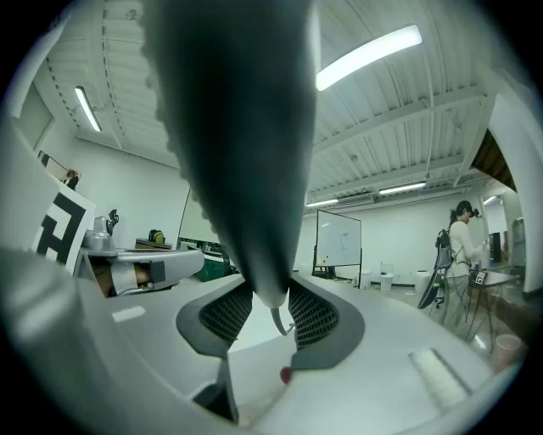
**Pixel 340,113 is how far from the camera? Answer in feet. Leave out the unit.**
4.6

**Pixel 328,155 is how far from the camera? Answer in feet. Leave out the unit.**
7.7

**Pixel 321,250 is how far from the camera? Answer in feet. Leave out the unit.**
6.1

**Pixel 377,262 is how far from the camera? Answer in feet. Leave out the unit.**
10.6

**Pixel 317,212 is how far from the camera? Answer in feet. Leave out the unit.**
6.5

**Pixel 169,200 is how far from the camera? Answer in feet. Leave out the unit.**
9.5

